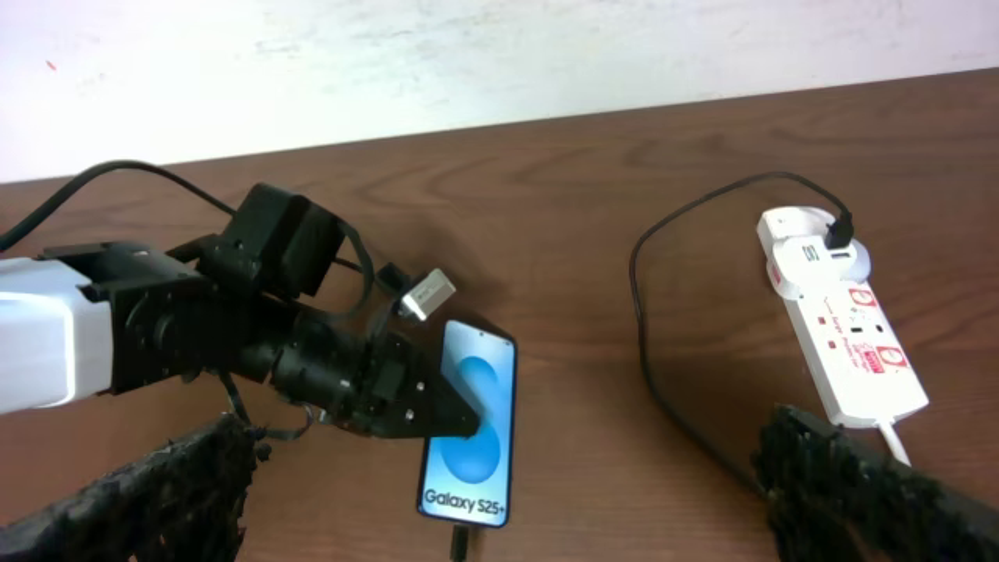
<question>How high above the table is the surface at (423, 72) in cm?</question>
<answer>About 10.0 centimetres</answer>
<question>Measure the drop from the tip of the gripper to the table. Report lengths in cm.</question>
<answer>About 32.3 centimetres</answer>
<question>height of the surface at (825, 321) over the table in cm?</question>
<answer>About 2.5 centimetres</answer>
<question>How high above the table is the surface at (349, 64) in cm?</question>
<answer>About 12.5 centimetres</answer>
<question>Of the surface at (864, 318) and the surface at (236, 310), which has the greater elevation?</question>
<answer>The surface at (236, 310)</answer>
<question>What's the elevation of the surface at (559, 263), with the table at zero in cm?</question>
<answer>About 0.0 centimetres</answer>
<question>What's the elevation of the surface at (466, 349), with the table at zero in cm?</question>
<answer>About 7.1 centimetres</answer>
